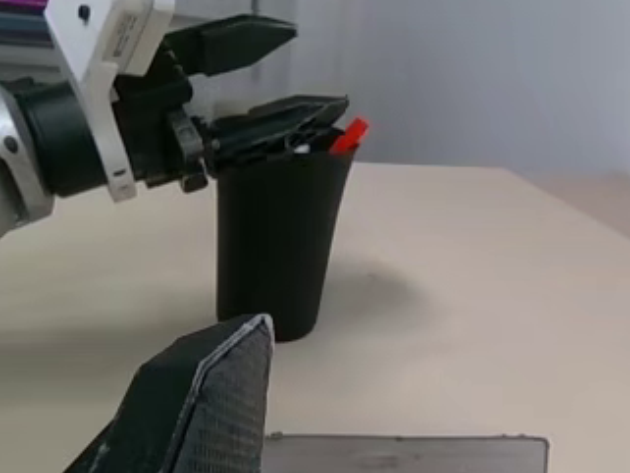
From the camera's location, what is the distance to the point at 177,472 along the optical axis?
2.61 inches

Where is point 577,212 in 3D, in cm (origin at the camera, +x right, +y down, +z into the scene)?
(27.1, -2.4, 77.3)

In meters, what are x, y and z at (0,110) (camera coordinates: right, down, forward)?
(-0.130, -0.052, 0.344)

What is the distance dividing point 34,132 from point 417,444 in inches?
8.28

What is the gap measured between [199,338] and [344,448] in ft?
0.74

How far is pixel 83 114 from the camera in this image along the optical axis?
349 millimetres

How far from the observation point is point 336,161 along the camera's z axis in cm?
41.2

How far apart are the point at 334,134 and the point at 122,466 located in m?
0.37

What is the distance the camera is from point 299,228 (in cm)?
41.8

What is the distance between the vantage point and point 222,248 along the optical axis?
0.43 m

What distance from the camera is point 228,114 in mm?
403

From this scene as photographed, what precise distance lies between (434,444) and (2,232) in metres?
0.21

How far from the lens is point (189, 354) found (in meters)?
0.08

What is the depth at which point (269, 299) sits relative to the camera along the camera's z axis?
433 millimetres

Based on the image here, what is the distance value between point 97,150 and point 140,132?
0.02 m

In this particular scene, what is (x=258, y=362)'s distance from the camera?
0.10 metres

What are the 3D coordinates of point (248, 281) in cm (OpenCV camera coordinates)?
(-3.5, 2.5, 42.8)
